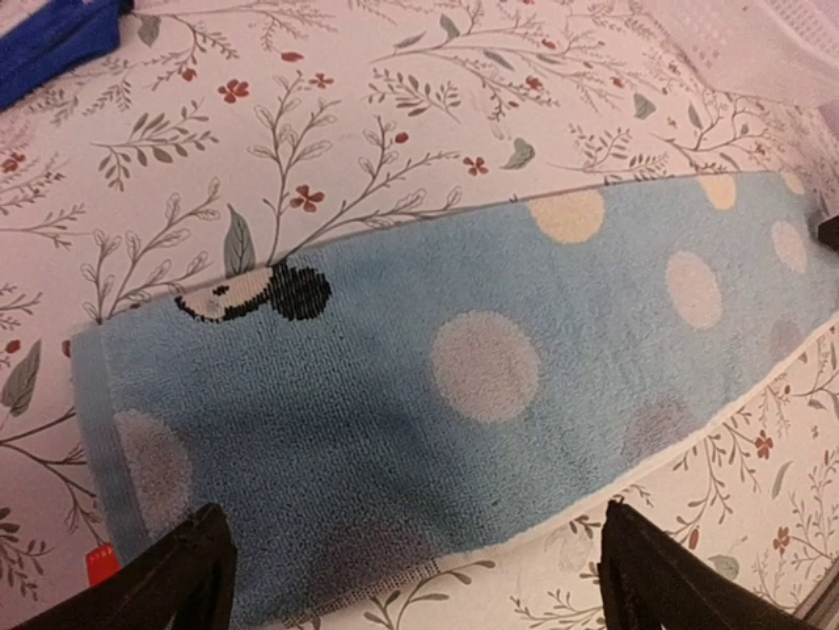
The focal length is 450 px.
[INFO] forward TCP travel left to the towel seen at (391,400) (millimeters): 62
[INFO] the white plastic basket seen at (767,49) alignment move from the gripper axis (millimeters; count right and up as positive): 275, 170
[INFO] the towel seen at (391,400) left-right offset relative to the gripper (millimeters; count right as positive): -9
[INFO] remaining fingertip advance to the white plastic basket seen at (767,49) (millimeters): 237
